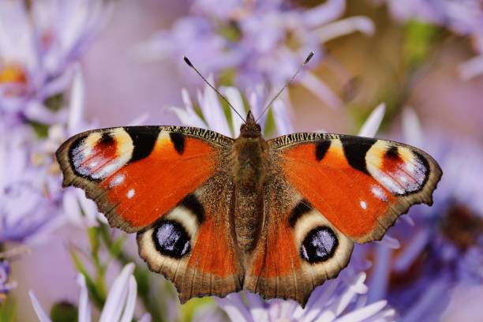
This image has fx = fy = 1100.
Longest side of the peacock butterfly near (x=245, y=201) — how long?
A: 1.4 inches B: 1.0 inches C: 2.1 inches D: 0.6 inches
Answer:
C
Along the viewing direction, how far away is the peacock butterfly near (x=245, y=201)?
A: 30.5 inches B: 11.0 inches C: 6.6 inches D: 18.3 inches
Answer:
C
